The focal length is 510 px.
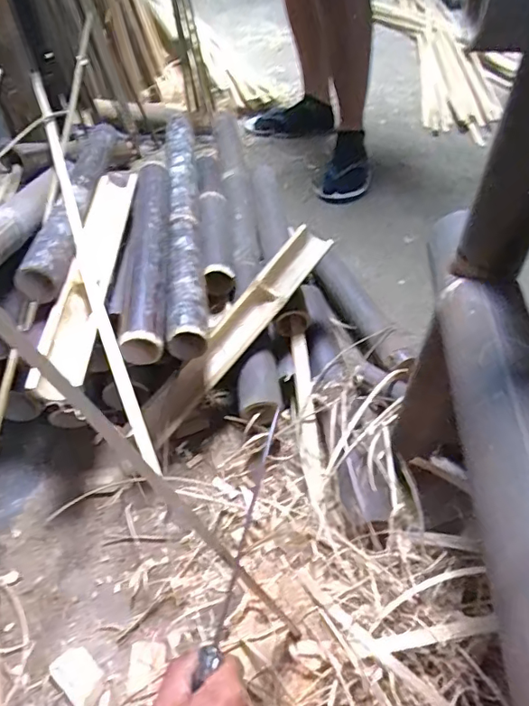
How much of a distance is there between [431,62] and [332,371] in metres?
1.57

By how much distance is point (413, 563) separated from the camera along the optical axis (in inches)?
24.84

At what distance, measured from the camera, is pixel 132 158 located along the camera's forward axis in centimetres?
138.6

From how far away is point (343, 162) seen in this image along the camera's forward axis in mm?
1331

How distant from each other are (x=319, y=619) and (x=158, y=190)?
2.429 ft

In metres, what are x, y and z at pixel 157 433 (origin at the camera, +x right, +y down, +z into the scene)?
(-0.160, 0.121, 0.762)

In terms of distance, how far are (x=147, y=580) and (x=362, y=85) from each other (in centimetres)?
130.6

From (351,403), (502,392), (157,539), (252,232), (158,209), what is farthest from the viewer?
(252,232)

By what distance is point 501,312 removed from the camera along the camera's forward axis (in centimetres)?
45.6

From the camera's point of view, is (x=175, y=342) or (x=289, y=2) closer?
(x=175, y=342)

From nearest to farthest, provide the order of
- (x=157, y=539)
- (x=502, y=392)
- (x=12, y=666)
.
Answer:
(x=502, y=392), (x=12, y=666), (x=157, y=539)

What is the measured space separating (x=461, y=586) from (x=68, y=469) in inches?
22.24

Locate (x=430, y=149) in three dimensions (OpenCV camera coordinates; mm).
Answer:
(467, -574, 1439)

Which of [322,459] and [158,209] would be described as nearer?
[322,459]

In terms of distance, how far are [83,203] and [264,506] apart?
0.58 m

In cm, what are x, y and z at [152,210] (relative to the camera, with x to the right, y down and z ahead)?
(-19.0, -24.1, 86.4)

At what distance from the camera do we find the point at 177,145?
1.07 metres

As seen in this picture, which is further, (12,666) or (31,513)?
(31,513)

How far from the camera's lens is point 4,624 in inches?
24.67

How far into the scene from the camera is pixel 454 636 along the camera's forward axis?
1.775 ft

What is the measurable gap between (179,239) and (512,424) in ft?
2.05

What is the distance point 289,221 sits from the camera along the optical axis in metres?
1.06

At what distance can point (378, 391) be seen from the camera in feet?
2.55
